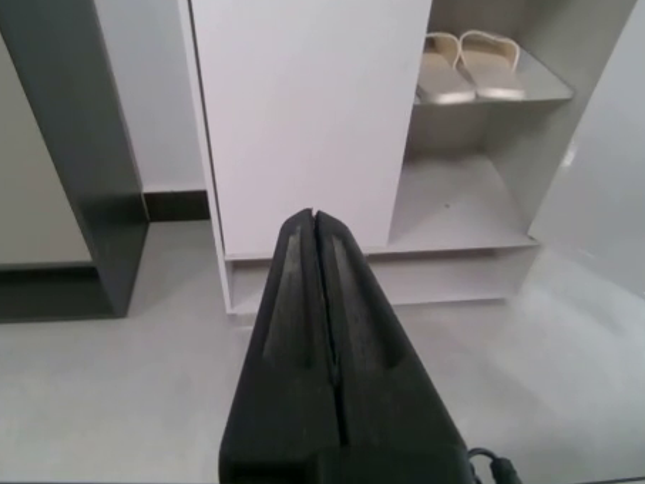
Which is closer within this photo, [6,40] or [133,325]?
[6,40]

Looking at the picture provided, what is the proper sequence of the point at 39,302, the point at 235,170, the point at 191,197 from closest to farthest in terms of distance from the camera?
the point at 235,170
the point at 39,302
the point at 191,197

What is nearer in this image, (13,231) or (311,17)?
(311,17)

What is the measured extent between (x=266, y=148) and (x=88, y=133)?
0.978ft

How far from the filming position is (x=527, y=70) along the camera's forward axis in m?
0.755

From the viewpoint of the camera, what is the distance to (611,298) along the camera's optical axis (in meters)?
0.927

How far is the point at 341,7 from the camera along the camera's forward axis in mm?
520

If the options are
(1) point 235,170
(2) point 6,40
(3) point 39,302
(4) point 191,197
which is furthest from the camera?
(4) point 191,197

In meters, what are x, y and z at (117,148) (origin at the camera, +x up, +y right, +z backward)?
(0.170, -0.373, -0.821)

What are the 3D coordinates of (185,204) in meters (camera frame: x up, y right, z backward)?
(0.083, -0.301, -1.003)

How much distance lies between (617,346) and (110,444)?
852 mm

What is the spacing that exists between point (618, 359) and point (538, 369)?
140 millimetres

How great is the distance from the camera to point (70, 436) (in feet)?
2.227

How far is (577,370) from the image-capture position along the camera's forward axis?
0.828m

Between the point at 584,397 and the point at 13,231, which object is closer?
the point at 13,231

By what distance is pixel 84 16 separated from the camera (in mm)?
693

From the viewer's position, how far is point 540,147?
2.597 ft

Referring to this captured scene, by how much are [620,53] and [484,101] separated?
0.506 feet

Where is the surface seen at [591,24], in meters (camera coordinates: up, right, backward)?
(0.287, 0.352, -0.661)

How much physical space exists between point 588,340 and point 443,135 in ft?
1.500

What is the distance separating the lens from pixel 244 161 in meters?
0.632

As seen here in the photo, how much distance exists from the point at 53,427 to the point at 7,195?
0.360 m

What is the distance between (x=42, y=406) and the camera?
70.5 cm
